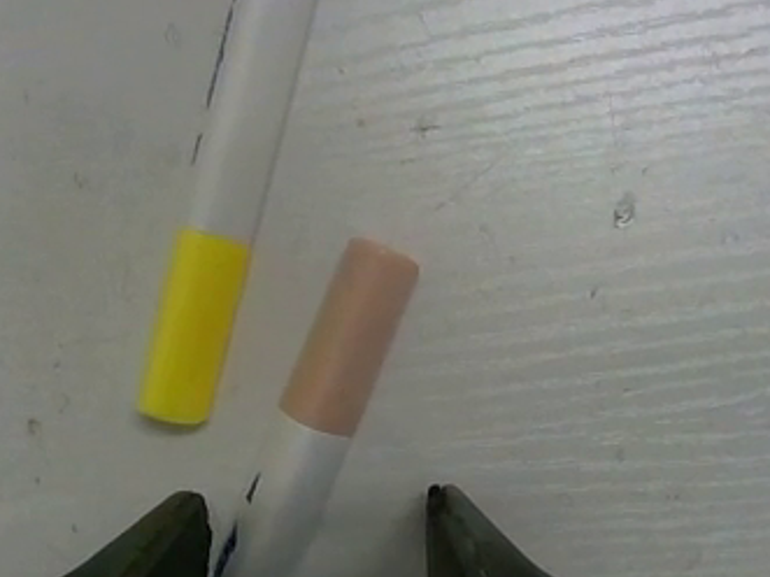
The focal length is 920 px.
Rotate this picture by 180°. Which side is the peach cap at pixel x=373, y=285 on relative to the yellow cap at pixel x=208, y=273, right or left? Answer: Left
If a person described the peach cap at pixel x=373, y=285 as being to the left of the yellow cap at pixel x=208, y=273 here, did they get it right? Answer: No
